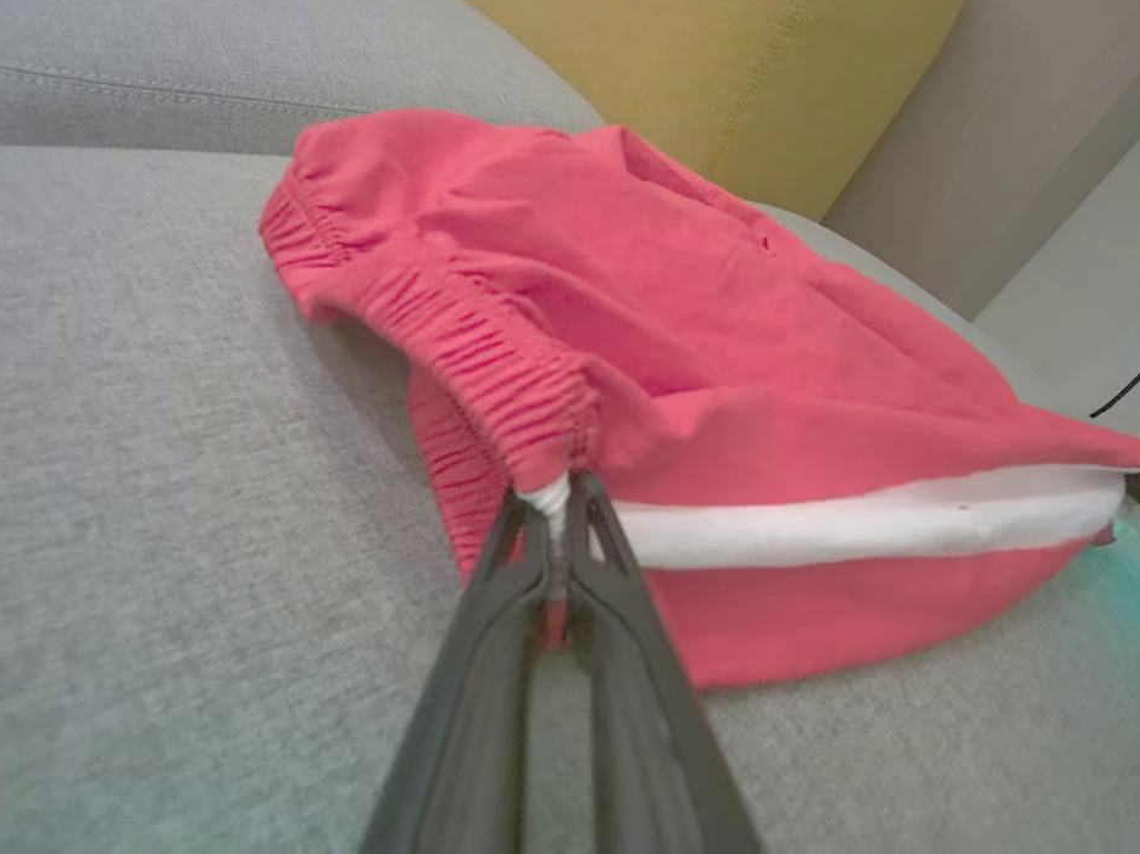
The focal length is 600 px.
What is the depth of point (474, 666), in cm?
6.7
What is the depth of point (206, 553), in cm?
10.7
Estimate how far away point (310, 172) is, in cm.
16.0
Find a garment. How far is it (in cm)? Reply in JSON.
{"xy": [635, 340], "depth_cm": 13.8}
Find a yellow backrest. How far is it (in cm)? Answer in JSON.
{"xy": [755, 70], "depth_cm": 56.2}
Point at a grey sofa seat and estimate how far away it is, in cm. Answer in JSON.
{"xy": [116, 587], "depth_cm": 9.7}
